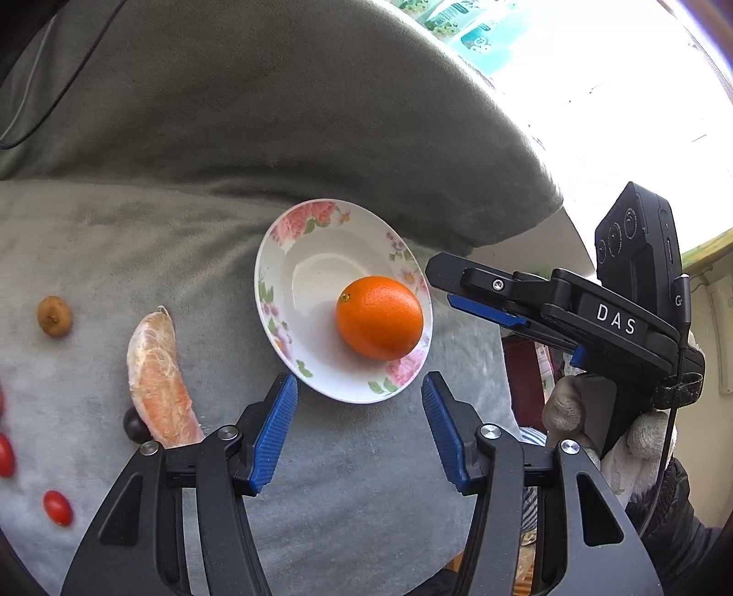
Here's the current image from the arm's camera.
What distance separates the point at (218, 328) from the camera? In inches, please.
7.3 inches
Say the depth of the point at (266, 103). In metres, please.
0.163 metres
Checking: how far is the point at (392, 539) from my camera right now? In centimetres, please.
20.0 centimetres
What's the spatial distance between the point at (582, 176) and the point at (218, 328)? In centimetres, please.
187.5 centimetres
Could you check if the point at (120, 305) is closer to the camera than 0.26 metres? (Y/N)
Y
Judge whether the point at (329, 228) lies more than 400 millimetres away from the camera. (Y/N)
N
